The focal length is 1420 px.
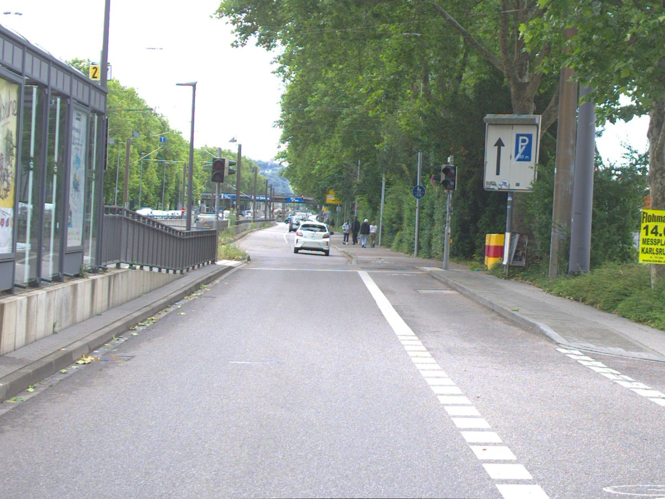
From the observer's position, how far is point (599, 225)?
31.5 meters

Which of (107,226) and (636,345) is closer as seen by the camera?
(636,345)

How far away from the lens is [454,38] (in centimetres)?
4414

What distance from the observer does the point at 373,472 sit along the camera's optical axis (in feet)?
28.2

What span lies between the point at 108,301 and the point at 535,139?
20.4 metres

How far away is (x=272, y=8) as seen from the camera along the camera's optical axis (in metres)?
40.5

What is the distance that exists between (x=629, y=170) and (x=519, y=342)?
16.9m

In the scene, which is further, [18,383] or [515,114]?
[515,114]

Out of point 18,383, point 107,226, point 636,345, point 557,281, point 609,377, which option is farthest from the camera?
point 557,281

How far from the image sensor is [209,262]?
35457 millimetres

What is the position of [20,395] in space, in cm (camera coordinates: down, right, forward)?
(119, -256, 1176)

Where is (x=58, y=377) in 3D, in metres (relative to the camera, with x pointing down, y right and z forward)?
(1.19, -2.55, 13.32)

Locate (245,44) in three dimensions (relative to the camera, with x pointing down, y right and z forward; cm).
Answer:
(-570, -245, 3990)

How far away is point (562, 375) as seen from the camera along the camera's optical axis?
14.4 metres

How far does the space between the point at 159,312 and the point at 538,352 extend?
6.44 meters

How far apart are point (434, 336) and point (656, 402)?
22.0 feet

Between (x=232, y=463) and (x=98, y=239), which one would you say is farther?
(x=98, y=239)

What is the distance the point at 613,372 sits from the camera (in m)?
14.8

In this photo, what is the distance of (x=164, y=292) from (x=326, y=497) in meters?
17.2

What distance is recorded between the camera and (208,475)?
27.3 feet

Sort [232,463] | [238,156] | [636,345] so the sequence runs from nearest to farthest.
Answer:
[232,463] < [636,345] < [238,156]

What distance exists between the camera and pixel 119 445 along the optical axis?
9.35 metres

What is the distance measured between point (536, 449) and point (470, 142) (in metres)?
37.8
